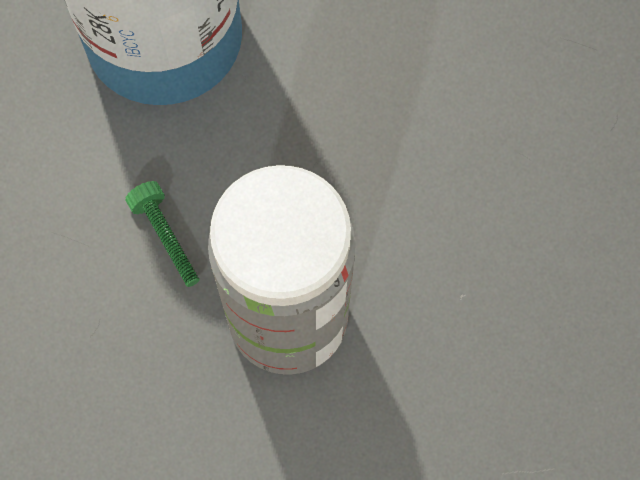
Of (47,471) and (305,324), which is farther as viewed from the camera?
(47,471)

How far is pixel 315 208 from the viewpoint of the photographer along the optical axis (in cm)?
45.7

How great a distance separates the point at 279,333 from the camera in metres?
0.492

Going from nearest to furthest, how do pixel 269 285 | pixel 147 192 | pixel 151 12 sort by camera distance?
pixel 269 285 < pixel 151 12 < pixel 147 192

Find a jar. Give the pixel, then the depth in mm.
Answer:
(283, 267), 449 mm

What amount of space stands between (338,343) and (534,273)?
0.111 meters

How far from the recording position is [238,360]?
0.581 meters

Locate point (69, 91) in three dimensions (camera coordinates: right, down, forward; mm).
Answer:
(-137, -81, 628)

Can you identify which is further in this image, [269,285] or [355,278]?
[355,278]

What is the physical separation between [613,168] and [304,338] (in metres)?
0.213

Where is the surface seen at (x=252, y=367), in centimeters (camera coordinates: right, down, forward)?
(-3.4, 6.4, 58.0)

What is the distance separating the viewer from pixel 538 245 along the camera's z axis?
60.1 cm

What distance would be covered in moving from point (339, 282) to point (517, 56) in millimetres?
230

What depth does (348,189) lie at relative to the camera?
61.0 cm

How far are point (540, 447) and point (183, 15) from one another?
0.273 metres

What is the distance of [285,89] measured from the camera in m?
0.629

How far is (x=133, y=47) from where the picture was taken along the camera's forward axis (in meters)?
0.563

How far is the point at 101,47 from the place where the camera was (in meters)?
0.576
